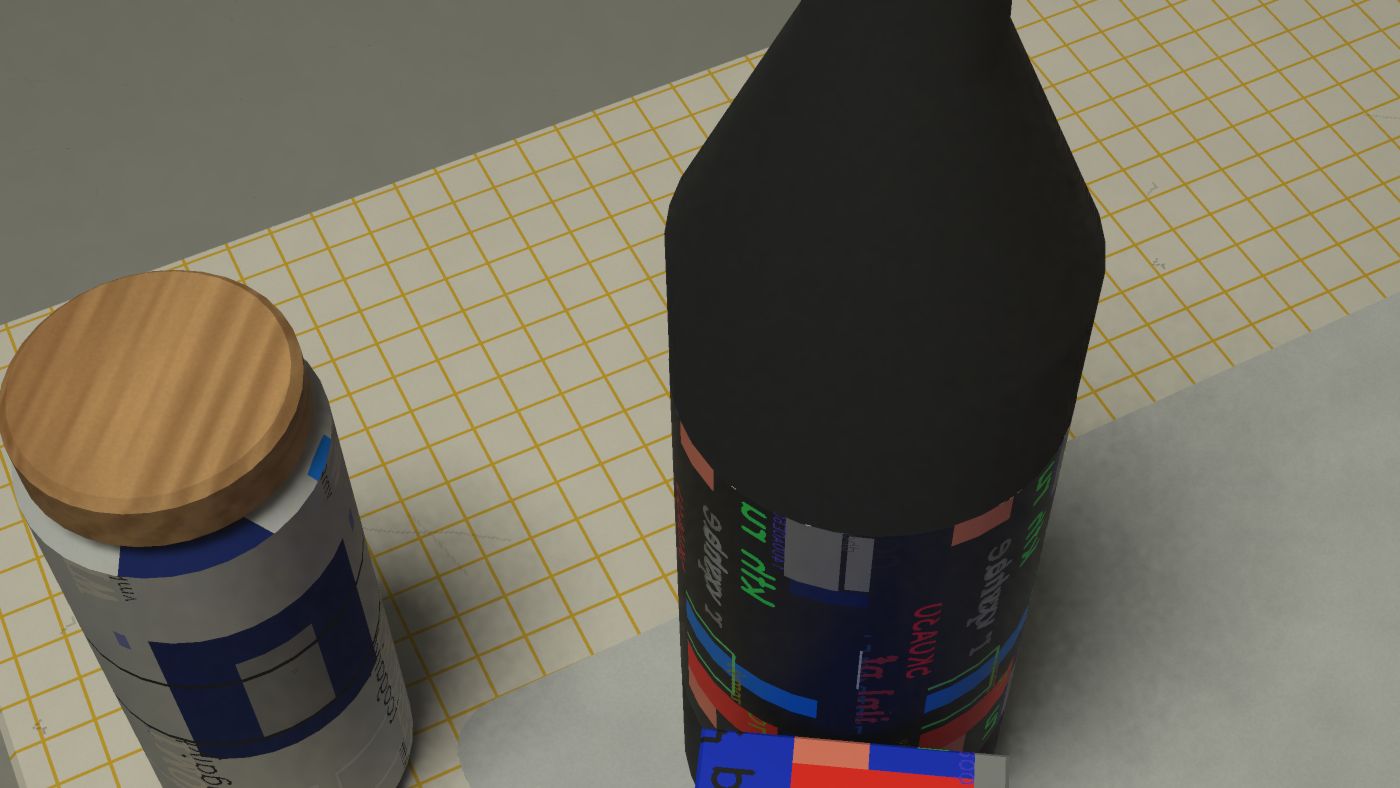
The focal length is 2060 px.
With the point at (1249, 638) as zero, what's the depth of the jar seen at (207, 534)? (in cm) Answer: -13.9
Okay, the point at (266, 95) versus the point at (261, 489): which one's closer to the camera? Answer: point at (261, 489)
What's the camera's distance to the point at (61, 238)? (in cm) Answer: 181.9
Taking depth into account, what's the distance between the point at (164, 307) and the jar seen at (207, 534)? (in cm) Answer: 4.5
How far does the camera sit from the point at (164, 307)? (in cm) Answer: 39.2
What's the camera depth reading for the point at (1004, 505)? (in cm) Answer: 36.6
